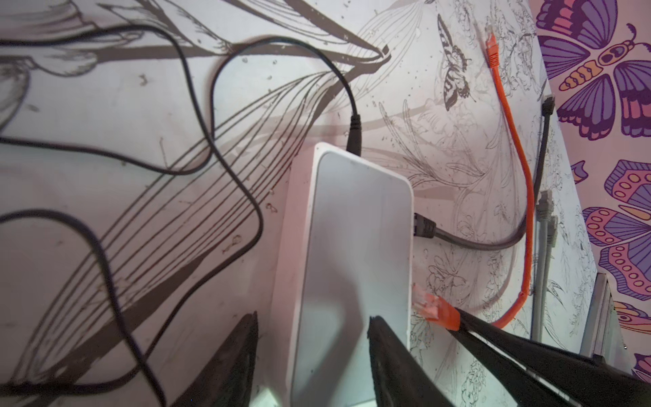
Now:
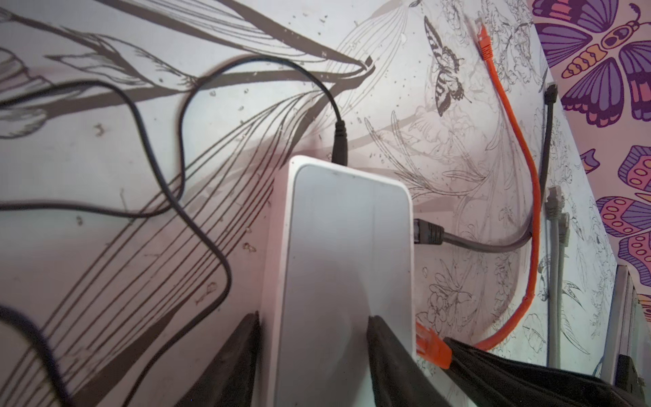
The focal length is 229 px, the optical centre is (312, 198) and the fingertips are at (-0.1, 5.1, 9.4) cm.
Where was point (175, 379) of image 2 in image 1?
[201, 319]
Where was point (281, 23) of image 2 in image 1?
[309, 2]
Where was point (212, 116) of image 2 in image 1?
[243, 82]
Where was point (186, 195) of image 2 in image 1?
[218, 152]
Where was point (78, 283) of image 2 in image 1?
[121, 218]
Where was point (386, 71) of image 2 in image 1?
[400, 61]
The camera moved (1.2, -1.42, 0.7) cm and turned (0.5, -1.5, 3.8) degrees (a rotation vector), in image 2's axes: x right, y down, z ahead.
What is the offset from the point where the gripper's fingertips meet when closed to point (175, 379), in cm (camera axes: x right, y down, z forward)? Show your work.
Same point in image 1: (201, 319)
Lens distortion: small
Corrected for the turn = (201, 319) rotated by (-0.5, 1.5, -3.8) degrees = (216, 327)
Disparity in y = 327 - 379 = -52 px
Pixels from centre = 327 - 198 = 129 px
Depth = (focal length · move down - pixels from centre · move ahead) / disparity = (229 · (-1.42) - 129 · 0.7) / (-52) = (-325.18 - 90.3) / (-52) = -415.48 / (-52) = 8.0 cm
Right of the camera ≈ -4.8 cm
Down from the camera ≈ 5.9 cm
Offset = (right, down, depth) - fingertips = (-4.8, 5.9, 8.0) - (-0.1, 5.1, 9.4) = (-4.7, 0.8, -1.4) cm
Between the fingers? maybe
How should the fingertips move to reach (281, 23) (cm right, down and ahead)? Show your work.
Same point in image 1: (309, 2)
Lens distortion: small, but non-square pixels can throw off triangulation
Depth by eye ≈ 13.0 cm
Right of the camera ≈ -1.7 cm
Down from the camera ≈ -9.3 cm
Offset = (right, down, depth) - fingertips = (-1.7, -9.3, 13.0) - (-0.1, 5.1, 9.4) = (-1.6, -14.4, 3.6) cm
Between the fingers? no
